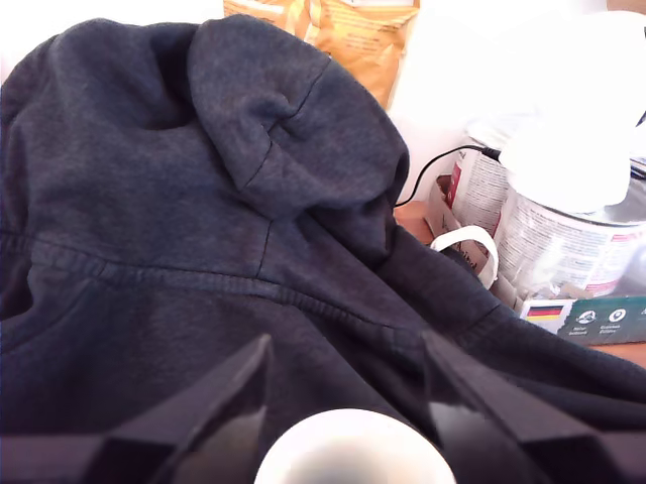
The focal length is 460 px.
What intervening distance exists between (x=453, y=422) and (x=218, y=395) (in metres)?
0.055

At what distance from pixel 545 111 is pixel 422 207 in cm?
22.0

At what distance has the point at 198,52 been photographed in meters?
0.292

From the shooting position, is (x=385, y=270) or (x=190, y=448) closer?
(x=190, y=448)

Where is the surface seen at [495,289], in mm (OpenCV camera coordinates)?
(139, 41, 378)

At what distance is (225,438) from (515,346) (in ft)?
0.883

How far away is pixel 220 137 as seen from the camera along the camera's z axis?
0.292 m

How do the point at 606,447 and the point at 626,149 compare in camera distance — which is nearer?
the point at 606,447

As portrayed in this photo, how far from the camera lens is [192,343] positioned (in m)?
0.277

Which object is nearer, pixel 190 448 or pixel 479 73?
pixel 190 448

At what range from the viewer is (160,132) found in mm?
283

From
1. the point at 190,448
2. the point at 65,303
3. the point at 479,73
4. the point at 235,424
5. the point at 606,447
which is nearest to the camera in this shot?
the point at 606,447

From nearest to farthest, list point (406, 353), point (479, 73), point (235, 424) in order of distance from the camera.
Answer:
point (235, 424) < point (406, 353) < point (479, 73)

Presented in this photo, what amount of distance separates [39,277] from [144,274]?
0.174ft

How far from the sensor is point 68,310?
246 mm

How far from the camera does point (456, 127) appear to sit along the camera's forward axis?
454mm

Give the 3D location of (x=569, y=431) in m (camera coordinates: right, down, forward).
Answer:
(0.041, 0.032, 0.077)

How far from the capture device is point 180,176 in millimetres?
282

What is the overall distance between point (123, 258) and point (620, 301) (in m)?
0.364

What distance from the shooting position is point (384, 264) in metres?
0.367

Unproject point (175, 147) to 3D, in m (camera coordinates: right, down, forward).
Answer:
(-0.093, -0.057, 0.282)

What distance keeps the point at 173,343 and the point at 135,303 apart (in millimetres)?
33

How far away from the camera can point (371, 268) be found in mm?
366
